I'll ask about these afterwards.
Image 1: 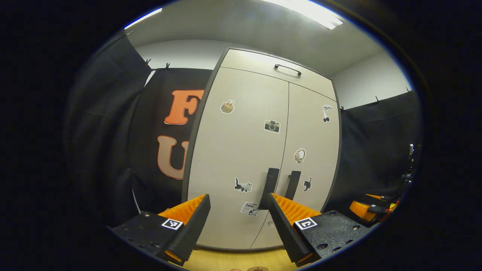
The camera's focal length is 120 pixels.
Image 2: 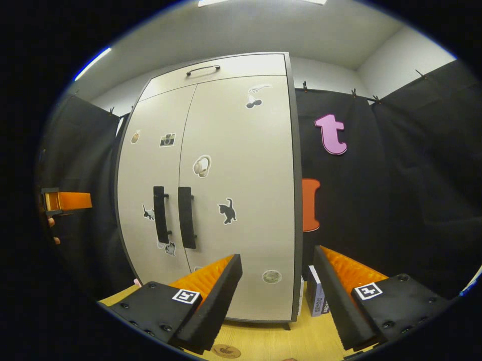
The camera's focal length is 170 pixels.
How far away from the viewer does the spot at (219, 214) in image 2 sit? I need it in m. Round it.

0.30 m

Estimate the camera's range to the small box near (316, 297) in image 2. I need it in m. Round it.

0.39 m

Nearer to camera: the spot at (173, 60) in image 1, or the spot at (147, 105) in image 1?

The spot at (147, 105) in image 1

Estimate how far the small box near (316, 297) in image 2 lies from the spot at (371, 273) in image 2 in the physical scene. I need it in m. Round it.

0.55 m

